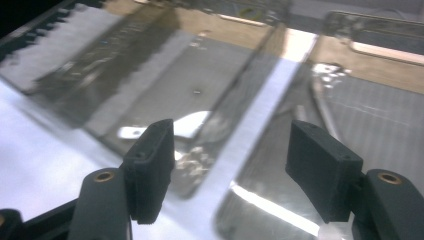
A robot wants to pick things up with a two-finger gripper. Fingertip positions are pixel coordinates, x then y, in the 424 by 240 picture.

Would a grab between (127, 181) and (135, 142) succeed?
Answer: Yes

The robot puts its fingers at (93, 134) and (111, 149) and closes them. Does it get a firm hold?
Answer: No

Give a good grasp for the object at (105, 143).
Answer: [[102, 159], [121, 139]]

